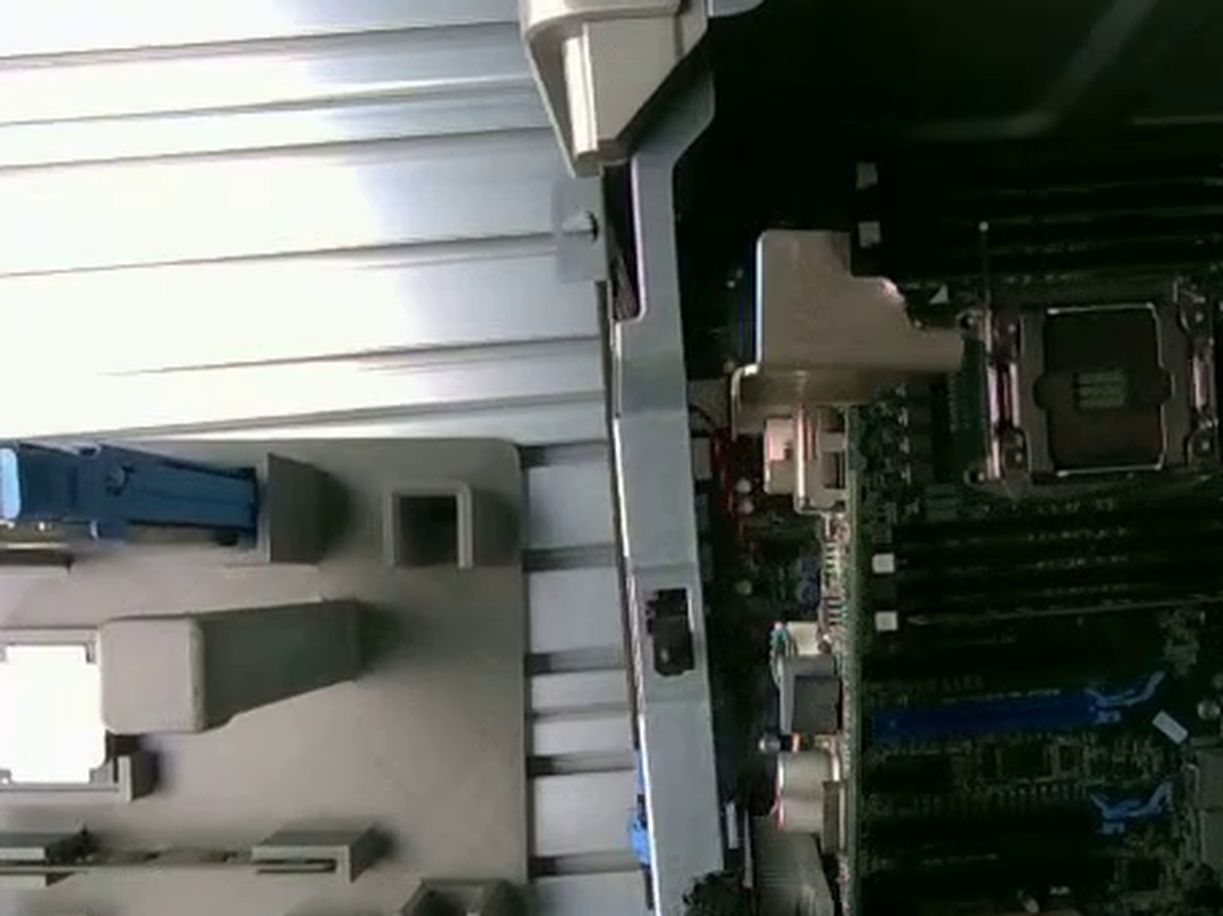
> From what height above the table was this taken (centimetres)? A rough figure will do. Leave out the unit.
41
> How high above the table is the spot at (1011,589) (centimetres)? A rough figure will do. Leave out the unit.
2
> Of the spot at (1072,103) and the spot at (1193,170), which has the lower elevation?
spot at (1193,170)
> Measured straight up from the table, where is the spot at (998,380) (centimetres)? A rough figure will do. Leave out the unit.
2
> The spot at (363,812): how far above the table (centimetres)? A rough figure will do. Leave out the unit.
0
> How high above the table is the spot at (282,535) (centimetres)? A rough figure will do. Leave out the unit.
3
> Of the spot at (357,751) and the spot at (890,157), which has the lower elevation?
spot at (357,751)
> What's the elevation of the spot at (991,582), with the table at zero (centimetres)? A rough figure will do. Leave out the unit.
2
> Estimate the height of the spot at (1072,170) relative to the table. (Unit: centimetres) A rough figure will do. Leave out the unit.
2
